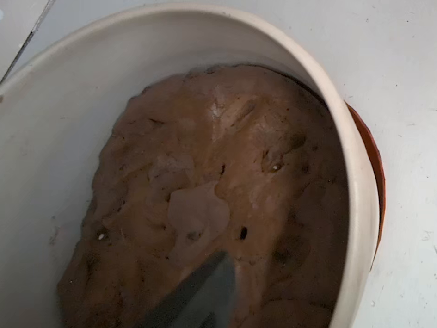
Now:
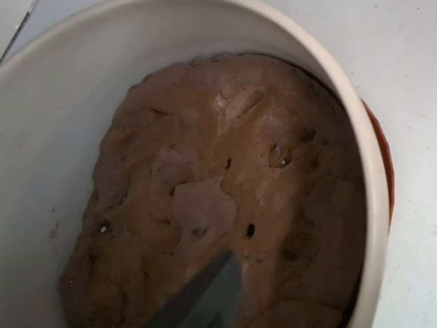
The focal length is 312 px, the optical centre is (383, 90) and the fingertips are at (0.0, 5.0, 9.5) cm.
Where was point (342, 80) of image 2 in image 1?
[326, 86]
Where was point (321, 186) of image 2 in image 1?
[311, 190]
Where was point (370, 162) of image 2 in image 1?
[352, 160]
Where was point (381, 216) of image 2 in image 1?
[363, 211]
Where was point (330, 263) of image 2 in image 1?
[319, 264]
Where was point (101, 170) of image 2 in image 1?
[100, 178]
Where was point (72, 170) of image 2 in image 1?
[73, 178]
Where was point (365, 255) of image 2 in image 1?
[347, 249]
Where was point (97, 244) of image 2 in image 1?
[95, 250]
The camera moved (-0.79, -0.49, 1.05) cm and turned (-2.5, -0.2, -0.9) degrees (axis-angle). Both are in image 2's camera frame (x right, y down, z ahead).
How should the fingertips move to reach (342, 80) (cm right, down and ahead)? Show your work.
Same point in image 1: (326, 86)
Lens distortion: small
Corrected for the turn = (326, 86) rotated by (2.5, 0.2, 0.9) degrees = (327, 71)
Disparity in x = 327 - 342 = -15 px
Pixels from centre = 327 - 383 = -56 px
Depth = (focal length * move right - pixels from centre * move ahead) / disparity = (312 * (-0.79) - (-56) * 1.05) / (-15) = (-246.48 - (-58.8)) / (-15) = -187.68 / (-15) = 12.5 cm
Right of the camera = (x - centre x) * depth / focal length = (342 - 383) * 12.5 / 312 = -1.6 cm
Down from the camera = (y - centre y) * depth / focal length = (80 - 90) * 12.5 / 312 = -0.4 cm
Offset = (right, down, depth) - fingertips = (-1.6, -0.4, 12.5) - (0.0, 5.0, 9.5) = (-1.6, -5.4, 3.0) cm
Is that point where the fingertips would close? no
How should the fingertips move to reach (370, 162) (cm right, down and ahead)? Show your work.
Same point in image 1: (352, 160)
Lens distortion: small
Corrected for the turn = (352, 160) rotated by (2.5, 0.2, 0.9) degrees = (352, 145)
Disparity in x = 352 - 370 = -18 px
Pixels from centre = 352 - 383 = -31 px
Depth = (focal length * move right - pixels from centre * move ahead) / disparity = (312 * (-0.79) - (-31) * 1.05) / (-18) = (-246.48 - (-32.55)) / (-18) = -213.93 / (-18) = 11.9 cm
Right of the camera = (x - centre x) * depth / focal length = (370 - 383) * 11.9 / 312 = -0.5 cm
Down from the camera = (y - centre y) * depth / focal length = (162 - 90) * 11.9 / 312 = 2.7 cm
Offset = (right, down, depth) - fingertips = (-0.5, 2.7, 11.9) - (0.0, 5.0, 9.5) = (-0.5, -2.3, 2.4) cm
Is that point where the fingertips would close? no
